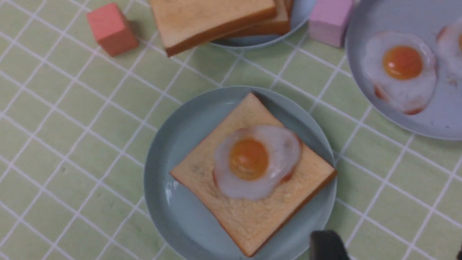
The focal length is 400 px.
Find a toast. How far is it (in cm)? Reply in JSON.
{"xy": [194, 21], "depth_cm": 38.9}
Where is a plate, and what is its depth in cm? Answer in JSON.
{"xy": [192, 232], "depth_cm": 39.3}
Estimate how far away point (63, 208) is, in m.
0.42
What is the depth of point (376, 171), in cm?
38.6
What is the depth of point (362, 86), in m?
0.40
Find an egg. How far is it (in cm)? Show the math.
Position in the image: (398, 59)
Edge pixels: (362, 61), (436, 81)
Size in the image = sqrt((436 - 362)^2 + (81 - 61)^2) = 77 px
Actual size ≈ 7.4 cm
Depth = focal length * actual size / size in the image = 400 * 7.4 / 77 = 38.4 cm
